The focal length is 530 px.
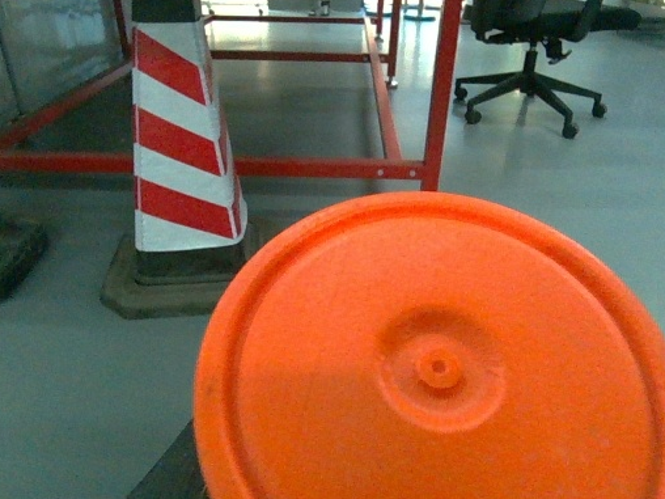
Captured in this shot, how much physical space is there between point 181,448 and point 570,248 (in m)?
0.058

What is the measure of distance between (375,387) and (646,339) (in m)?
0.033

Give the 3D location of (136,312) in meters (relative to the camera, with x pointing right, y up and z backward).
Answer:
(-0.375, -0.121, -1.011)

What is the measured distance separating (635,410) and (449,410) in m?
0.022

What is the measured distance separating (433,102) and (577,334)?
1.233m

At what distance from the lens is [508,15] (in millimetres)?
1868

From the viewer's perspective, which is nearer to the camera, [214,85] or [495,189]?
[214,85]

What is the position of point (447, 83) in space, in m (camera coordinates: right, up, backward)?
(0.260, 0.381, -1.199)

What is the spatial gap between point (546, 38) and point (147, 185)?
164.8 cm

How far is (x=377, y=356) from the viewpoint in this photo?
0.064 m

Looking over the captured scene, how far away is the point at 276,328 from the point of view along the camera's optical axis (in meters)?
0.064

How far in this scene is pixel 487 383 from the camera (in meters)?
0.063

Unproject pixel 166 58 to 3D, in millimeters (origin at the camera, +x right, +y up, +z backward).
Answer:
(-286, 330, -909)

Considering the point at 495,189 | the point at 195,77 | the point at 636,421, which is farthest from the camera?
the point at 495,189

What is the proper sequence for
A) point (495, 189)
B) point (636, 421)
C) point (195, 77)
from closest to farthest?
point (636, 421)
point (195, 77)
point (495, 189)

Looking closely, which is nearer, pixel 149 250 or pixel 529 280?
pixel 529 280

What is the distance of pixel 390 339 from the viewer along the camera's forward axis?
0.064m

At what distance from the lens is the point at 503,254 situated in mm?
65

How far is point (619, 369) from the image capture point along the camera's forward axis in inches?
2.42

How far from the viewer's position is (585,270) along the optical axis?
0.065 m

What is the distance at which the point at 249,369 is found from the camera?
2.49 inches

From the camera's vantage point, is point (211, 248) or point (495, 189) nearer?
point (211, 248)

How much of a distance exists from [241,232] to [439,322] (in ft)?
3.377
